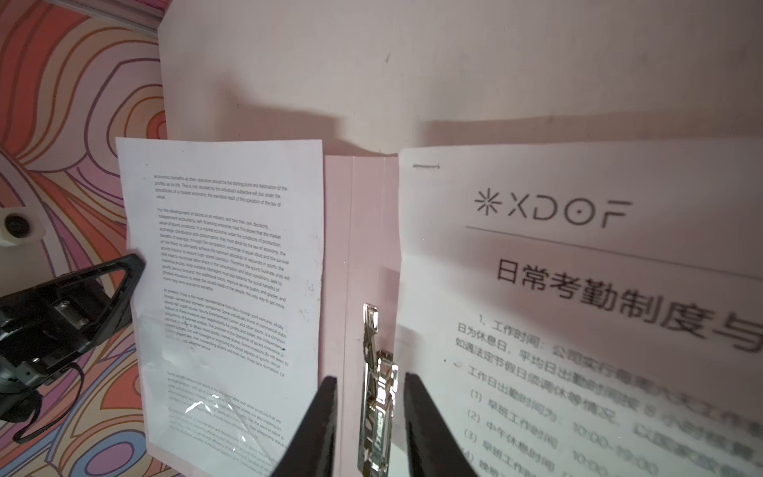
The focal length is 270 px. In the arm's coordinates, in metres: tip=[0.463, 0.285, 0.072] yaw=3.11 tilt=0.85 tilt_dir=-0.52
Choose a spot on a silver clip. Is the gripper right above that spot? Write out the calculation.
Silver clip: at (380, 383)
Going straight down, the gripper lands at: (439, 339)
Gap right in the image ≈ -0.037 m
Gap up in the image ≈ -0.037 m
Image right, in the arm's axes = (cos(yaw), sin(yaw)) = (cos(3.11), sin(3.11)) = (-1.000, 0.032)
Image up, in the arm's axes = (-sin(yaw), cos(yaw)) = (-0.032, -1.000)
Move = gap right × image right + gap up × image up = -0.037 × (-1.000, 0.032) + (-0.037) × (-0.032, -1.000) = (0.038, 0.036) m
Goal = tip + move = (0.463, 0.285) + (0.038, 0.036) = (0.501, 0.321) m
Distance to move = √(0.038² + 0.036²) = 0.052 m
Lined up (within 0.02 m)? 0.052 ≥ 0.02, so no
